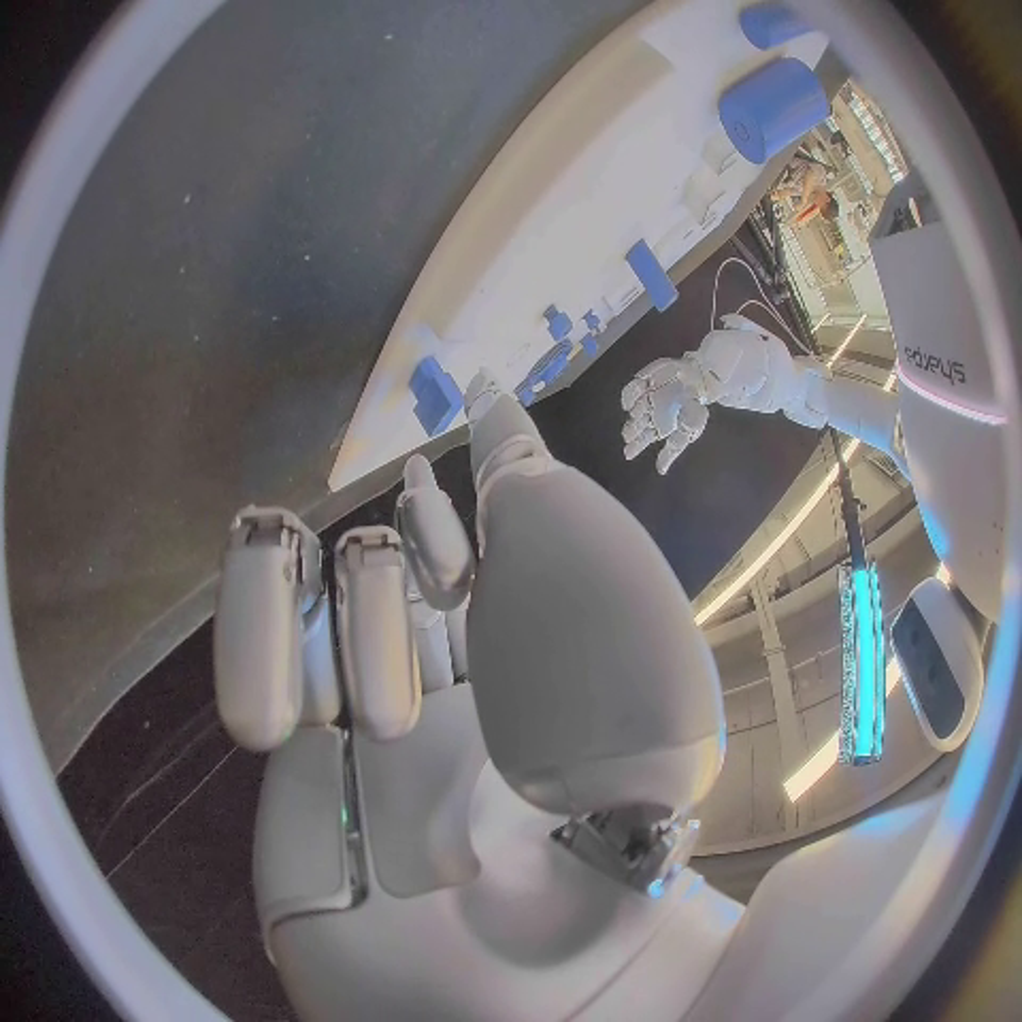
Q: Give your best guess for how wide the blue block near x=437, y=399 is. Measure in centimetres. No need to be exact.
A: Around 2 centimetres across.
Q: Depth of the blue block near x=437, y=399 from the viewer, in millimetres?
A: It's roughly 123 millimetres from the lens.
